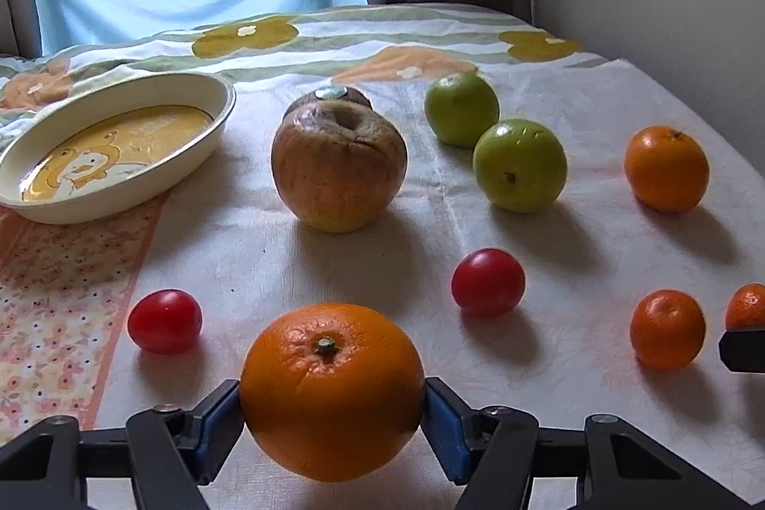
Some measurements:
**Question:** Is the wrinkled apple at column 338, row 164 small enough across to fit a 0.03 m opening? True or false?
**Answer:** False

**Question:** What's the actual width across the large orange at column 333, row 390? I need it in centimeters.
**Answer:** 5.0 cm

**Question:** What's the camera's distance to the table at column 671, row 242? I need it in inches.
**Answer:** 9.4 in

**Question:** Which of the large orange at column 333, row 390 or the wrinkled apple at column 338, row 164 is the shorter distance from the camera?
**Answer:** The large orange

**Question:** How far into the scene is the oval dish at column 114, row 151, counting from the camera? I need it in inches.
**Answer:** 13.7 in

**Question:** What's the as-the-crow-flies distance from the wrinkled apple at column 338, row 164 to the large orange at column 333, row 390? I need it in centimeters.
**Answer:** 13.2 cm

